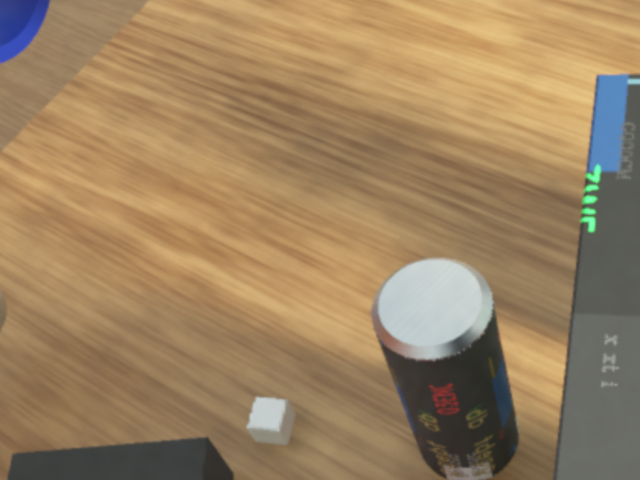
How far is the cube at pixel 272,421 from me, looking through this camera?

about 0.581 m

depth of point 396,369

about 0.474 m

Camera-to-can at pixel 448,366 range?

about 0.458 m

Ranking point 230,236 and point 520,409 by distance from the camera, which comes out farther?

point 230,236

Give me the direct distance from the can at pixel 448,366 to the cube at pixel 272,421.

about 0.155 m

